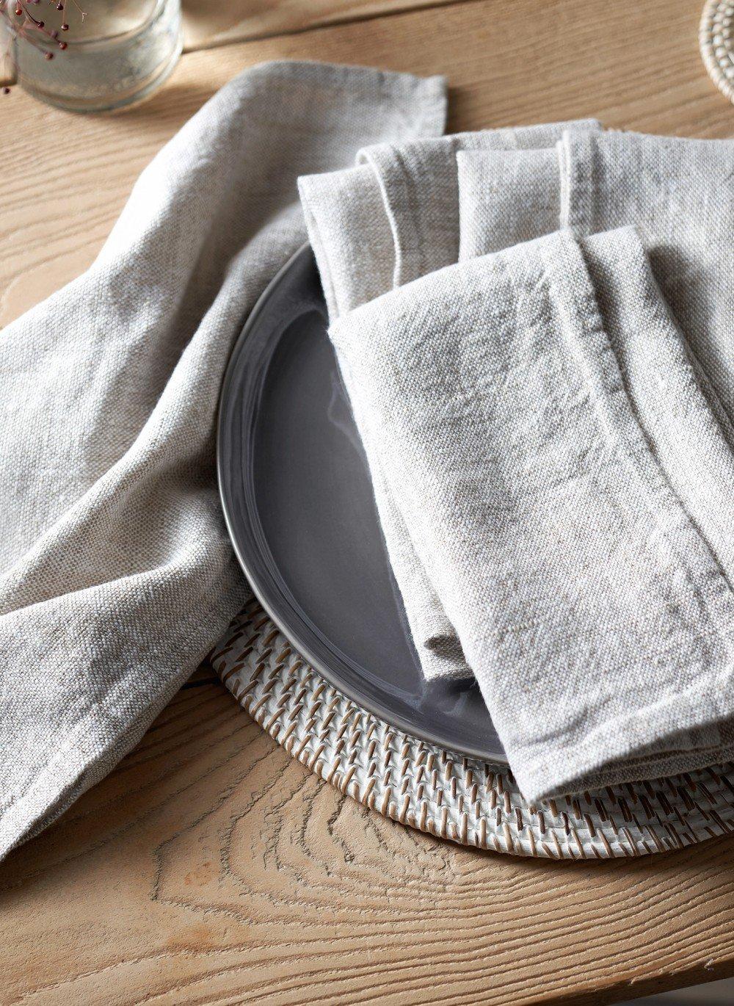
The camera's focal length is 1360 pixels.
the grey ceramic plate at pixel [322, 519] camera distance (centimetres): 61.2
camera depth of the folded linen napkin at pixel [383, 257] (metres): 0.615
